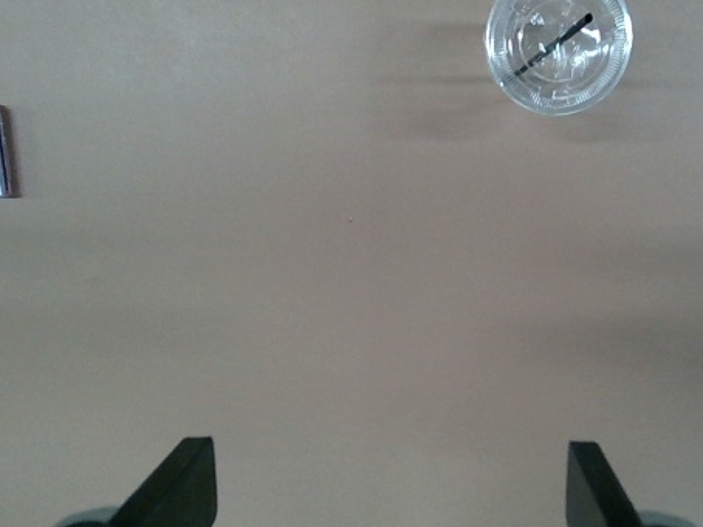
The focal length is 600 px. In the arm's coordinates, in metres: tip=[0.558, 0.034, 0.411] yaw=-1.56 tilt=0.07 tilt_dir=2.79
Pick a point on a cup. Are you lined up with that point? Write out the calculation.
Cup: pixel (558, 39)
Spot straight below the gripper: (432, 221)
Gap right in the picture ~ 0.091 m
Gap up in the picture ~ 0.146 m
Picture right, in the arm's axes = (cos(yaw), sin(yaw)) = (cos(-1.56), sin(-1.56)) = (0.011, -1.000)
Picture up, in the arm's axes = (-sin(yaw), cos(yaw)) = (1.000, 0.011)
Move = gap right * picture right + gap up * picture up = 0.091 * (0.011, -1.000) + 0.146 * (1.000, 0.011) = (0.147, -0.089) m
New position = tip + move = (0.558, 0.034) + (0.147, -0.089) = (0.705, -0.055) m
Length of the move = sqrt(0.147**2 + (-0.089)**2) = 0.172 m
Lined up (within 0.02 m)? 0.172 >= 0.02, so no
